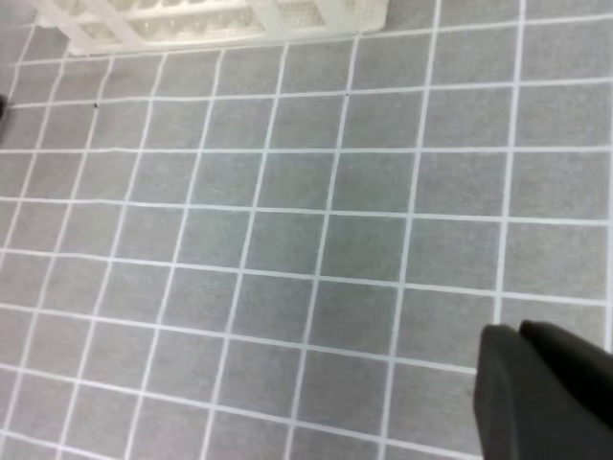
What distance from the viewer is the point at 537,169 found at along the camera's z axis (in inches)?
11.69

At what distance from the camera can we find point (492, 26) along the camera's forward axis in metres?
0.33

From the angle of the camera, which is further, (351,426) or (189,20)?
(189,20)

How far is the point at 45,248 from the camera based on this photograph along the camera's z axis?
396 millimetres

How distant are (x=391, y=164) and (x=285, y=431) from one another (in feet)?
0.51

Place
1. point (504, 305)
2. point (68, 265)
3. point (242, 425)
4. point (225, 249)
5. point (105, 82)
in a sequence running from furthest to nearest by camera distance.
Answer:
point (105, 82) > point (68, 265) > point (225, 249) > point (242, 425) > point (504, 305)

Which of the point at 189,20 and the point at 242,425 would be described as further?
the point at 189,20

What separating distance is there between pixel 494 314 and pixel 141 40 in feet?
0.97

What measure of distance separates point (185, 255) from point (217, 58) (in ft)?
0.45

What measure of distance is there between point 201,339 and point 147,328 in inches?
1.51

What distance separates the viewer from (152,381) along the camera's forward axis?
337 mm

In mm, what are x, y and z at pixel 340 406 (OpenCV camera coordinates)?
(22, 81, 295)

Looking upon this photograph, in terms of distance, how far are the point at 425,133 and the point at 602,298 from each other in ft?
0.41

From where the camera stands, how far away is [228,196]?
358 millimetres

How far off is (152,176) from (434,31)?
19.6 cm

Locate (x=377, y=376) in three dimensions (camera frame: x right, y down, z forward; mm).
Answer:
(41, 65, 293)

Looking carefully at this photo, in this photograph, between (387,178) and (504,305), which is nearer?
(504,305)

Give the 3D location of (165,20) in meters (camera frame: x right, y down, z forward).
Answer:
(-0.087, -0.150, 0.389)

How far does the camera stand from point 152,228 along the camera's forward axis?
1.214 feet

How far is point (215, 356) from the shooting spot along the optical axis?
12.91 inches

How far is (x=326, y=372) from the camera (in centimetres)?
30.3

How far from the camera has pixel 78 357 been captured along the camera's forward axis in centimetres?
36.0

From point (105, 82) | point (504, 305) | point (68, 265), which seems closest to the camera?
point (504, 305)
